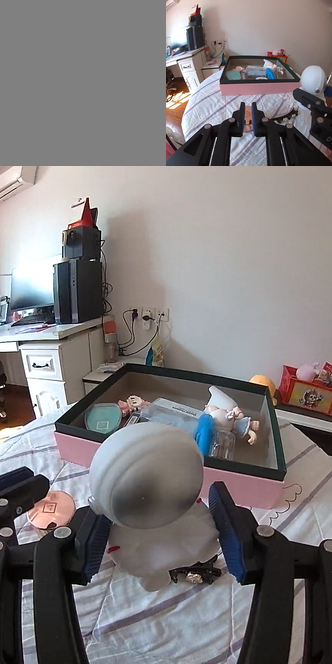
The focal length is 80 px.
What is the depth value of the striped bedcover at pixel x=208, y=102 (cm)? Tell me briefly.
About 21.9 cm.
Which is the closer of the two, the spot at pixel x=263, y=40 or the spot at pixel x=220, y=99? Tell me briefly.
Looks like the spot at pixel x=220, y=99.
What distance is the spot at pixel x=275, y=46 from the camera at (cm)? Answer in a sentence.
It's about 133.5 cm away.
Guess how far the spot at pixel x=219, y=44 is from the lens. Report lengths in cm. Answer in a sentence.
I'd estimate 120.1 cm.
What's the z-distance of the spot at pixel x=256, y=68 from the camera (cm)? Answer in a sentence.
I'd say 34.0 cm.
Please tell me the depth of the spot at pixel x=211, y=120 as seen from the camera. Report lengths in cm. Tell me briefly.
Maybe 17.2 cm.
depth from camera for the spot at pixel x=236, y=98
Report lengths in cm. Tell me briefly.
Around 24.4 cm.
How much is the distance from the spot at pixel x=263, y=40 to the striped bedcover at pixel x=208, y=102 (cm)? Tell me briefly.
Just about 137.6 cm.
